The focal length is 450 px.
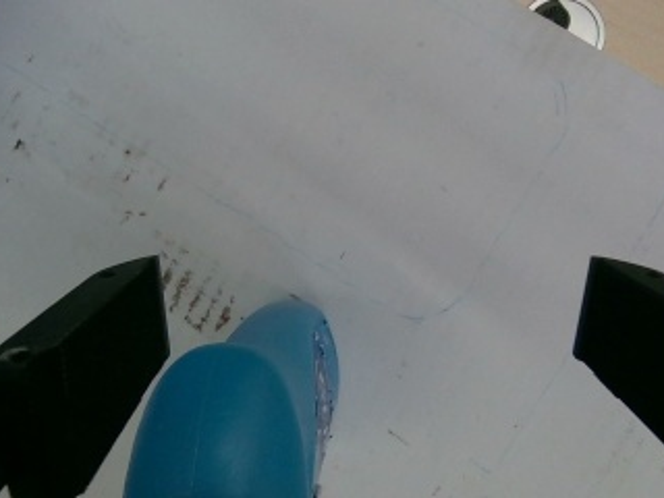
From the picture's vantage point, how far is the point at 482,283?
27.7cm

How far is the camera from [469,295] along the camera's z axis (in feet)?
0.91

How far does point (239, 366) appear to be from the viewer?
13.6 cm

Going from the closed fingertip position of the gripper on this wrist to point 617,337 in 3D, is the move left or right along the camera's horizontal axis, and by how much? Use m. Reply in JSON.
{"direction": "right", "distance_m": 0.047}

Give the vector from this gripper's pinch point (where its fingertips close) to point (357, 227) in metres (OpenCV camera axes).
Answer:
(0.008, -0.020, 0.170)

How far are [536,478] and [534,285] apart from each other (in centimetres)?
11.7

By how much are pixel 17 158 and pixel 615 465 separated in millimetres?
425

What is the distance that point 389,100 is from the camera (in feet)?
0.93

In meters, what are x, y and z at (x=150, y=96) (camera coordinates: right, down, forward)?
(-0.118, -0.100, 0.292)

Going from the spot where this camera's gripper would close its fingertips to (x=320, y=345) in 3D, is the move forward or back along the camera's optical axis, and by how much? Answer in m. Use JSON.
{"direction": "forward", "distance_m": 0.124}

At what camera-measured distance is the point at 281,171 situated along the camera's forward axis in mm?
286

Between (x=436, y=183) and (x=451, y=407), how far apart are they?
13.8 cm

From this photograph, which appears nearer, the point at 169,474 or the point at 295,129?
the point at 169,474

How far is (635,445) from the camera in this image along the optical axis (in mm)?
269

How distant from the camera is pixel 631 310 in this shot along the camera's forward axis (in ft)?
0.28

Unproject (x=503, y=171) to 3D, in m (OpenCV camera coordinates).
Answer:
(0.105, -0.048, 0.277)

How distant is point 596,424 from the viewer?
10.65 inches

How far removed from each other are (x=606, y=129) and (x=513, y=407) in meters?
0.18

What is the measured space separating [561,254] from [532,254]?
0.68 inches

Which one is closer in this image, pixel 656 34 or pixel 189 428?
pixel 189 428

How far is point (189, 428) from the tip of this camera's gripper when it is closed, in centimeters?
6.3

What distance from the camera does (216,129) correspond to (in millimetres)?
289

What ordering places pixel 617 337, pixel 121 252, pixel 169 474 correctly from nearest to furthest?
pixel 617 337
pixel 169 474
pixel 121 252

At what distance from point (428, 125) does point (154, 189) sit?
17.9cm

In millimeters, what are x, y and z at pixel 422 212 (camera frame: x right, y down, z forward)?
(56, -23, 280)

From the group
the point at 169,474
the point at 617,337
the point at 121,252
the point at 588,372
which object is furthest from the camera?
the point at 121,252

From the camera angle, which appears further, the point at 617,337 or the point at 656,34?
the point at 656,34
